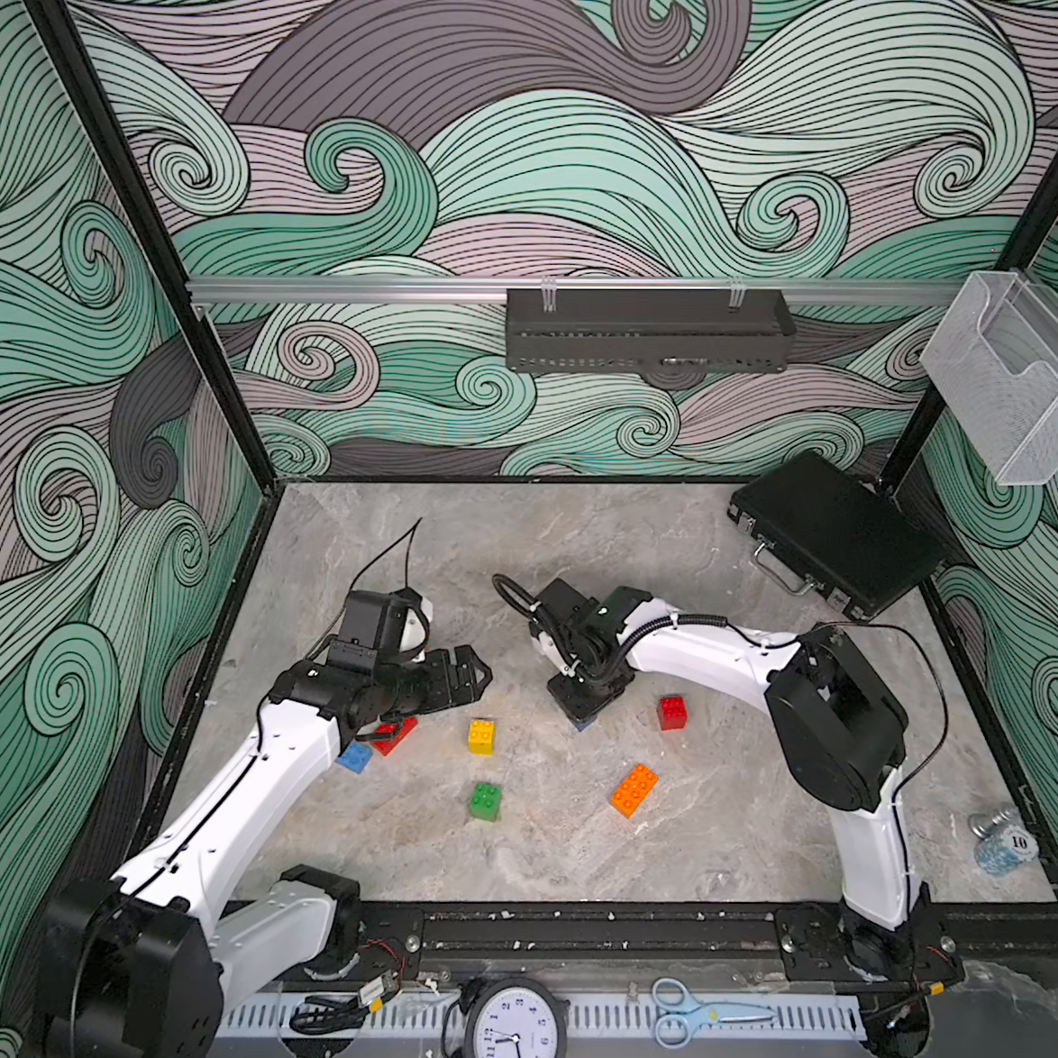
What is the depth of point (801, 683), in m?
0.514
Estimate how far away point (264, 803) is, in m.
0.478
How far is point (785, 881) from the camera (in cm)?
79.7
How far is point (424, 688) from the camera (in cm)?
72.3
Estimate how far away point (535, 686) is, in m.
0.970
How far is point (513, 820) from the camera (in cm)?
84.7
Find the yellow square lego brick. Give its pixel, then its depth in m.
(482, 734), 0.880 m
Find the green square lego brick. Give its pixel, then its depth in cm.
(485, 799), 82.2 cm
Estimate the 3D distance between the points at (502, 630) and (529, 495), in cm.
29.5
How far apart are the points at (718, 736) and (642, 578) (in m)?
0.291
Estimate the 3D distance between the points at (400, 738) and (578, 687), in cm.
28.1
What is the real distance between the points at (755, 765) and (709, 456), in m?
0.587
